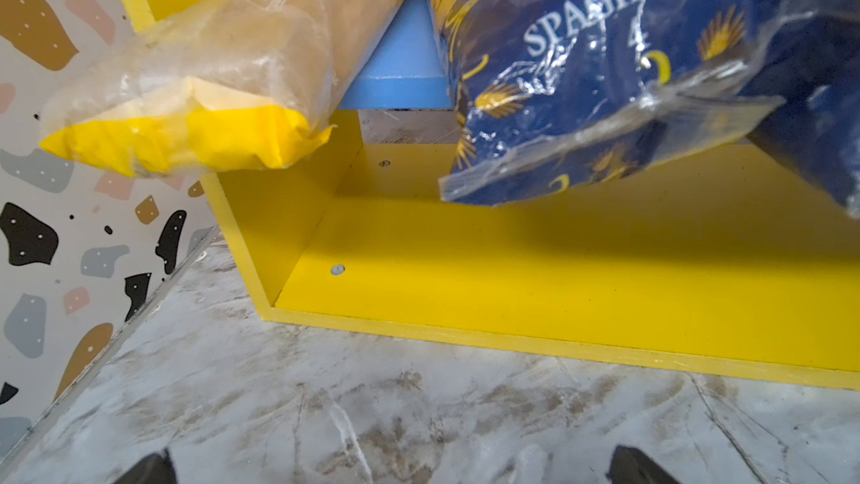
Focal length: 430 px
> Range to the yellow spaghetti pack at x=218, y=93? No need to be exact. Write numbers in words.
eleven centimetres
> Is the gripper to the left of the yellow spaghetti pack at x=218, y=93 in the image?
no
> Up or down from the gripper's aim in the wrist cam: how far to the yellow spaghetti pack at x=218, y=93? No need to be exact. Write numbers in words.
seven centimetres up
